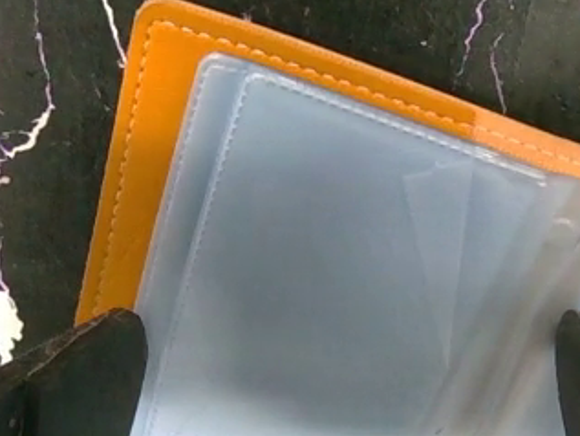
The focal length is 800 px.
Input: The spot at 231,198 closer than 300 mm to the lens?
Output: yes
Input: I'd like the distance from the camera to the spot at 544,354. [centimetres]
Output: 14.8 cm.
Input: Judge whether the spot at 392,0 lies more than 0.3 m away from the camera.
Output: no
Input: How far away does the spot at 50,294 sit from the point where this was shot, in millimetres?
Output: Approximately 172 mm.
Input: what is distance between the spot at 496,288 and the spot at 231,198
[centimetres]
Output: Close to 5.2 cm.
